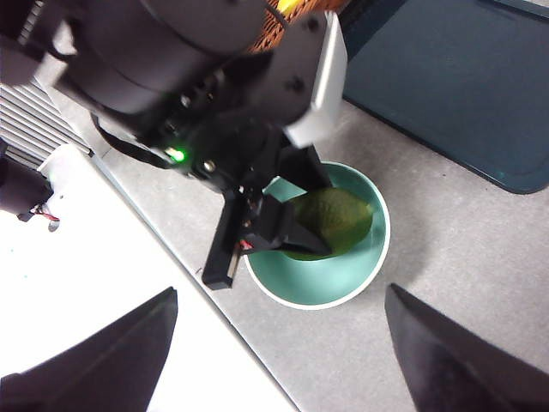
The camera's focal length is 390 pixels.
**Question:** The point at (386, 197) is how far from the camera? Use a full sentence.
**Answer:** The z-distance from the camera to the point at (386, 197) is 35.1 cm.

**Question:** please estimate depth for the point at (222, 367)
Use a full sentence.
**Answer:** The z-distance from the camera to the point at (222, 367) is 35.2 cm.

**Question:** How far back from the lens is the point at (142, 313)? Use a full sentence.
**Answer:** The camera sees the point at (142, 313) at a depth of 10.1 cm.

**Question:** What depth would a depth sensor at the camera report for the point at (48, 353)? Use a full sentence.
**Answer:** The z-distance from the camera to the point at (48, 353) is 42.7 cm.

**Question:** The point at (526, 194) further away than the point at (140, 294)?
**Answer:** no

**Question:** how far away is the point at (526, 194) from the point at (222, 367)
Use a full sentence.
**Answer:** distance from the point at (222, 367) to the point at (526, 194) is roughly 29.6 cm

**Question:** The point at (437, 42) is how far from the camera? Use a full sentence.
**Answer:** The distance from the camera to the point at (437, 42) comes out to 38.3 cm.

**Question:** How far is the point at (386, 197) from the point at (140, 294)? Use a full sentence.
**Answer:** A straight line from the point at (386, 197) to the point at (140, 294) would be 27.1 cm long.

